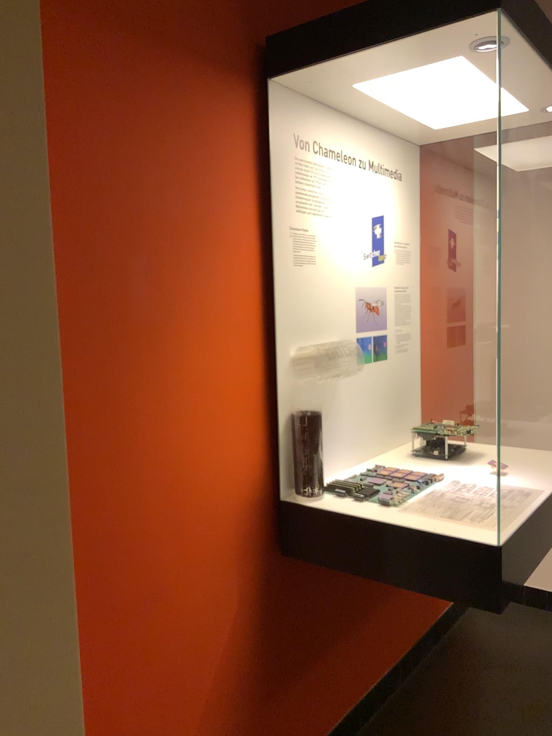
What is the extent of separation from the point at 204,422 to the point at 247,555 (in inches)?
15.4

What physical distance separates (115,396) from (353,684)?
141 centimetres

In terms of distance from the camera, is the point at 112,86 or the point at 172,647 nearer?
the point at 112,86

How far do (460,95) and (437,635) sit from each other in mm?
2062

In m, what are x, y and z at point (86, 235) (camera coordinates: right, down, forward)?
(-0.35, -0.23, 1.16)

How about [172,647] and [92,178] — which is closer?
[92,178]

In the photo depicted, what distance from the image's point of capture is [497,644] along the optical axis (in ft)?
8.23

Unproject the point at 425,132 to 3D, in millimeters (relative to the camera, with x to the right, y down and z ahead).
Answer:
(464, -701, 1898)

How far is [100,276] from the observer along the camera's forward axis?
1.19 metres

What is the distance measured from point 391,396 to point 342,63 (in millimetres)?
1022

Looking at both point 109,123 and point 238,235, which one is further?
point 238,235

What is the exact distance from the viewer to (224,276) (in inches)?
58.7

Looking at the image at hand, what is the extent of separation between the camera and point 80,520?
1169 mm

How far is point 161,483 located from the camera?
133 centimetres

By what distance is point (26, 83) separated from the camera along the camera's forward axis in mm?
934

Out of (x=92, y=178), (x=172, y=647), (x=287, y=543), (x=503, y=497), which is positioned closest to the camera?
(x=92, y=178)

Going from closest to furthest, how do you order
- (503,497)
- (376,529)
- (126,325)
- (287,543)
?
(126,325) < (376,529) < (503,497) < (287,543)

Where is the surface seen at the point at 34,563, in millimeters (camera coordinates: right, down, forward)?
(-379, 321, 972)

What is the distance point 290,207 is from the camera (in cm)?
168

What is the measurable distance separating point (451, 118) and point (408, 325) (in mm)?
637

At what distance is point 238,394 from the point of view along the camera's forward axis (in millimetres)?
1553

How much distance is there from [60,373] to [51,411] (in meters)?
0.08

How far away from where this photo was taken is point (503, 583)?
4.52 feet
